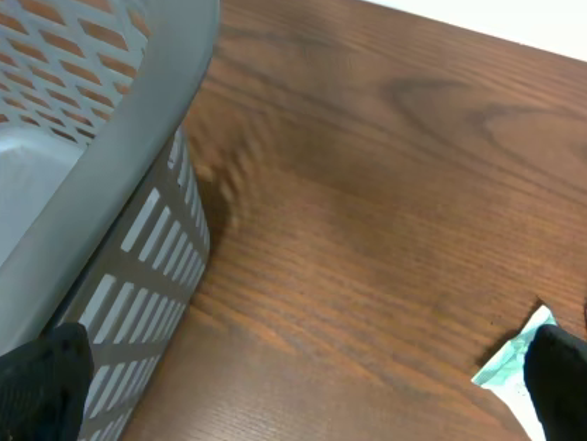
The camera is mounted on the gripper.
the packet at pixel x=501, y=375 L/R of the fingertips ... right
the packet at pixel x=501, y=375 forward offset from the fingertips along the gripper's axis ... 18.3 centimeters
